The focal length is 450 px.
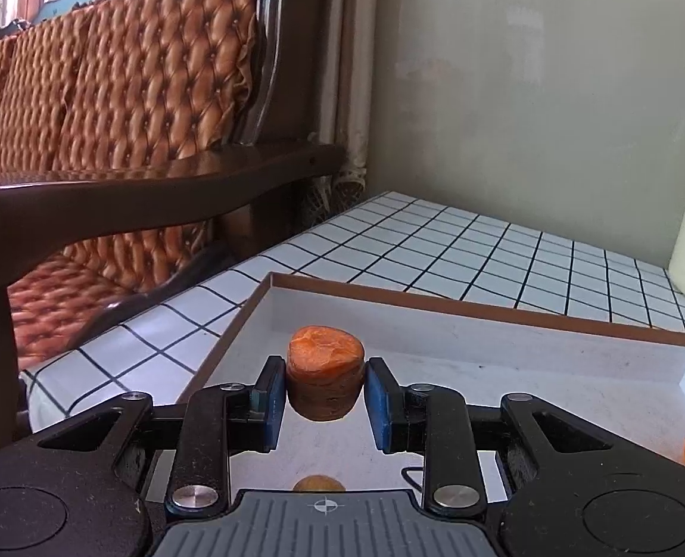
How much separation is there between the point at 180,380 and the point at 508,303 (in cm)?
28.0

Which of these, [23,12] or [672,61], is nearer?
[672,61]

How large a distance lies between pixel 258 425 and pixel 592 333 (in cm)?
25.3

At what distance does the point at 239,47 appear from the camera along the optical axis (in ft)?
1.729

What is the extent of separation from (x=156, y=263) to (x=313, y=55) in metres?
0.382

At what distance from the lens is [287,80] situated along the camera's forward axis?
0.560m

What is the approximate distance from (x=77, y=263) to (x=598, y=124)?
2.899 ft

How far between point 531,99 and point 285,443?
55.8 centimetres

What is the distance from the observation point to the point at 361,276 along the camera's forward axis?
40.5 centimetres

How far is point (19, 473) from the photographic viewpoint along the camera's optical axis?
0.182ft

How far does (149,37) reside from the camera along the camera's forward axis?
0.599 metres

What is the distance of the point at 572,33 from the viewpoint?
0.484 metres

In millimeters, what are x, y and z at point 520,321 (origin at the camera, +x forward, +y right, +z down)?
(274, 116, 29)

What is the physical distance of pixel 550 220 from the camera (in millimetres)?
593

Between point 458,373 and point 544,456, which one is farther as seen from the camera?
point 458,373

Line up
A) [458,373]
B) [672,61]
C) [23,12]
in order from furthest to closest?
[23,12], [672,61], [458,373]

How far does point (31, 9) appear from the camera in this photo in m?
1.174

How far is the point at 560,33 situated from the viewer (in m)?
0.494

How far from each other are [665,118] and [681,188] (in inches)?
3.85

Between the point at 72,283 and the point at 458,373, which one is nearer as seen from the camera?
the point at 458,373

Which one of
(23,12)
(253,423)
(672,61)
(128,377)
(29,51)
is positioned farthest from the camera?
(23,12)

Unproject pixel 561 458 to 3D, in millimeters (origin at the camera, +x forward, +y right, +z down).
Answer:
(68, 39, 32)

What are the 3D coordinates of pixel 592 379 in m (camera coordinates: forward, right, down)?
(0.273, 0.176, 0.072)
